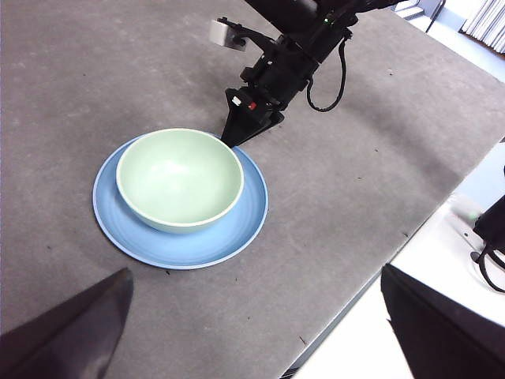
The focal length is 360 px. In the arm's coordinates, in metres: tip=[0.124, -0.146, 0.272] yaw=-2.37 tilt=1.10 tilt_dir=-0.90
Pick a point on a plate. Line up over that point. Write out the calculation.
Plate: pixel (244, 218)
Where the gripper would land: below the image
Gap right in the image ≈ 0.027 m
Gap up in the image ≈ 0.207 m
Image right, in the arm's axes = (cos(yaw), sin(yaw)) = (cos(-2.37), sin(-2.37)) = (-0.717, -0.697)
Image up, in the arm's axes = (-sin(yaw), cos(yaw)) = (0.697, -0.717)
Move = gap right × image right + gap up × image up = 0.027 × (-0.717, -0.697) + 0.207 × (0.697, -0.717) = (0.125, -0.167) m
Goal = tip + move = (0.124, -0.146) + (0.125, -0.167) = (0.249, -0.313) m
Distance to move = √(0.125² + (-0.167)²) = 0.209 m
Lined up already (within 0.02 m)? 0.209 ≥ 0.02, so no
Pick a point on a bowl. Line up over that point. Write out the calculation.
Bowl: pixel (180, 177)
Where the gripper would land: below the image
Gap right in the image ≈ -0.058 m
Gap up in the image ≈ 0.259 m
Image right, in the arm's axes = (cos(yaw), sin(yaw)) = (cos(-2.37), sin(-2.37)) = (-0.717, -0.697)
Image up, in the arm's axes = (-sin(yaw), cos(yaw)) = (0.697, -0.717)
Move = gap right × image right + gap up × image up = -0.058 × (-0.717, -0.697) + 0.259 × (0.697, -0.717) = (0.222, -0.145) m
Goal = tip + move = (0.124, -0.146) + (0.222, -0.145) = (0.346, -0.291) m
Distance to move = √(0.222² + (-0.145)²) = 0.265 m
Lined up already (within 0.02 m)? 0.265 ≥ 0.02, so no
